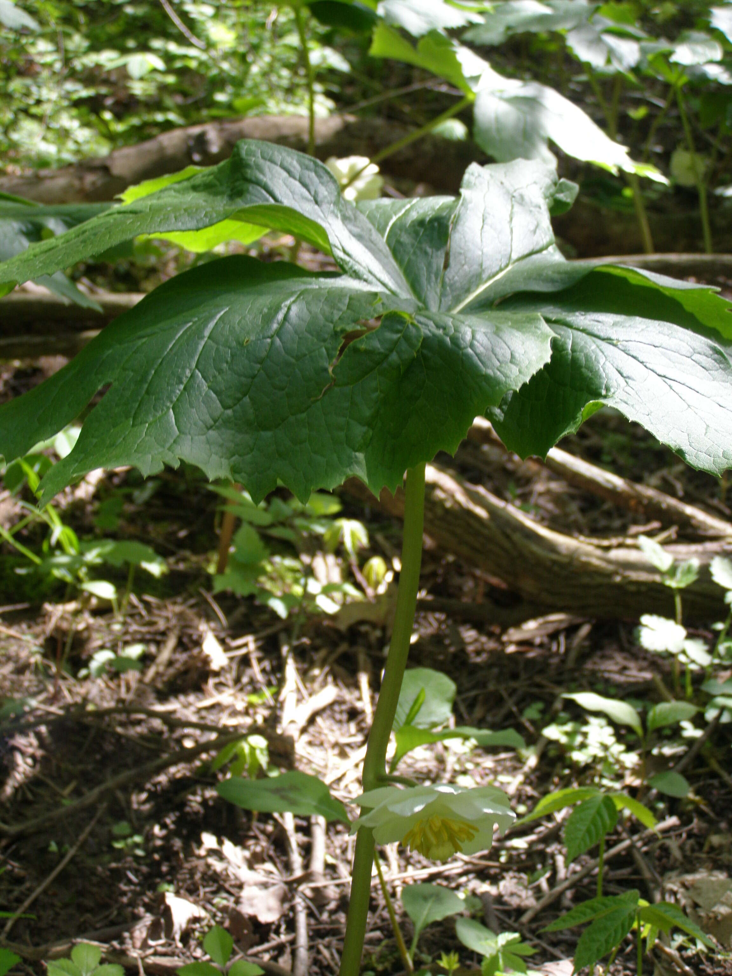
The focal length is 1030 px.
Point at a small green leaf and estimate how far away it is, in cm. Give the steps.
Location: (284, 796)
Edge pixels: (217, 787), (342, 804)
Size in the image = sqrt((342 - 217)^2 + (804 - 787)^2) = 126 px
Real size: about 5.2 cm
Depth = focal length * real size / size in the image = 1030 * 5.2 / 126 = 42.5 cm
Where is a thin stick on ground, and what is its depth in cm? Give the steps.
Location: (593, 868)
Edge pixels: (518, 920), (676, 817)
Size in the image = sqrt((676 - 518)^2 + (920 - 817)^2) = 189 px
Real size: about 9.2 cm
Depth = focal length * real size / size in the image = 1030 * 9.2 / 189 = 50.1 cm
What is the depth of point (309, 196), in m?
0.401
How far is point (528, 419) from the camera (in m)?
0.374
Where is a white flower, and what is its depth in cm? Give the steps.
Location: (435, 818)
Edge pixels: (361, 816), (513, 820)
Size in the image = sqrt((513 - 361)^2 + (820 - 816)^2) = 152 px
Real size: about 5.3 cm
Depth = focal length * real size / size in the image = 1030 * 5.3 / 152 = 35.9 cm
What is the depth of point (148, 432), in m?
0.338
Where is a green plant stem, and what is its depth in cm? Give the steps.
Location: (628, 176)
Edge pixels: (590, 70), (652, 252)
Size in the image = sqrt((652 - 590)^2 + (252 - 70)^2) = 192 px
Real size: about 20.1 cm
Depth = focal length * real size / size in the image = 1030 * 20.1 / 192 = 107.8 cm
